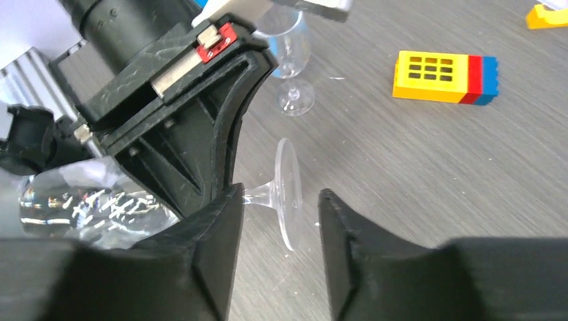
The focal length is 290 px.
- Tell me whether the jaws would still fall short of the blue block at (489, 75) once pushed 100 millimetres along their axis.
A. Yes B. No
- A
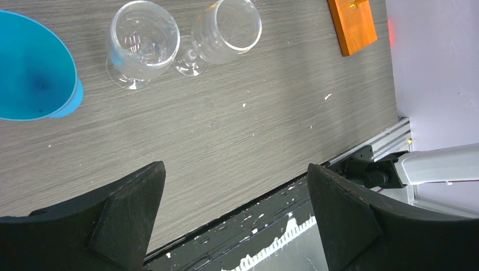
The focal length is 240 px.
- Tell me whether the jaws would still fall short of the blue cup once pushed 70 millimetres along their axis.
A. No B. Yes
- B
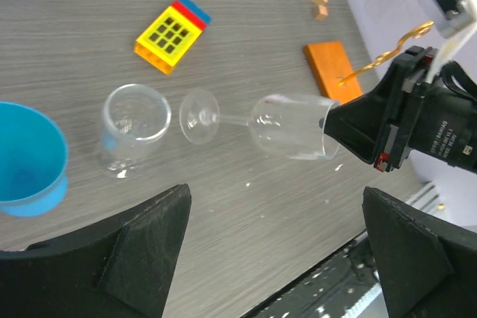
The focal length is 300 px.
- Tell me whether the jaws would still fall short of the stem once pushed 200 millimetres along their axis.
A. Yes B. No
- A
